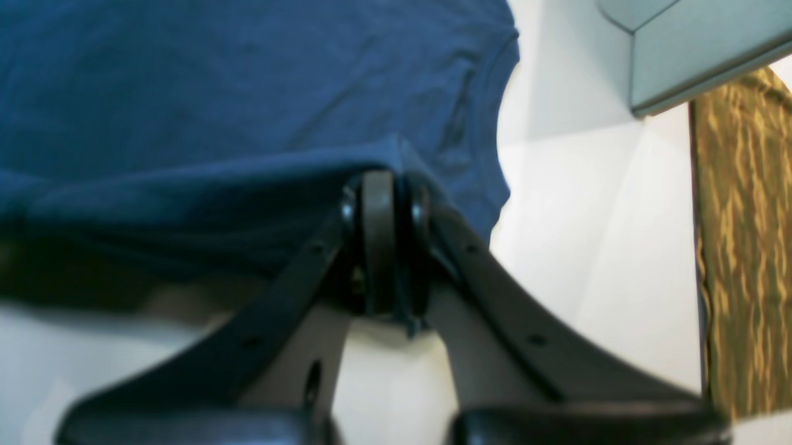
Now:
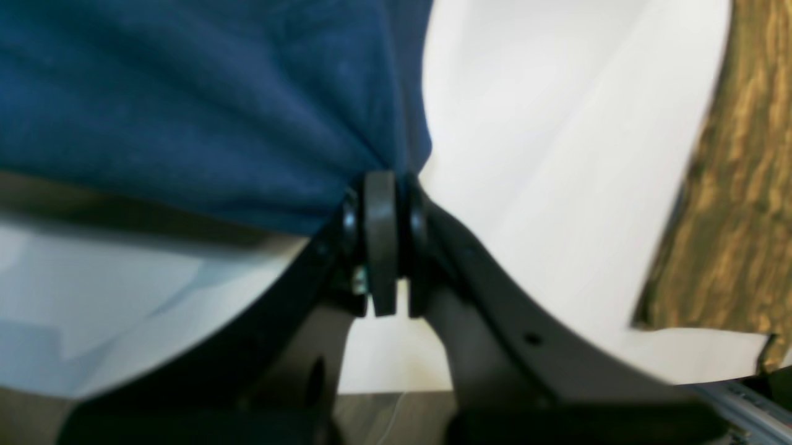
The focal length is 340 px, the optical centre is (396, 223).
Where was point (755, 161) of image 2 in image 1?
[755, 264]
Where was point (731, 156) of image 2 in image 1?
[732, 264]
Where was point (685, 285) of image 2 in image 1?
[740, 381]
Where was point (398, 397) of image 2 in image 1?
out of view
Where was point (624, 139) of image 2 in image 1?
[638, 267]
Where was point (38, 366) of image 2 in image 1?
out of view
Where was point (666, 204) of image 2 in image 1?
[691, 310]
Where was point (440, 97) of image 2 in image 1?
[511, 261]
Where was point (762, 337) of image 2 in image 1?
out of view
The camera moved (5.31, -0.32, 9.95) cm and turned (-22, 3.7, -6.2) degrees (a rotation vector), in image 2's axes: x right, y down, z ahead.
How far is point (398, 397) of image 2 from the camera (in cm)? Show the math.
Match in image 1: out of view, so can't triangulate
Depth by eye ≈ 19.7 cm
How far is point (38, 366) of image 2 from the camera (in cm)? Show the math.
Match in image 1: out of view, so can't triangulate
Depth by eye ≈ 12.1 cm
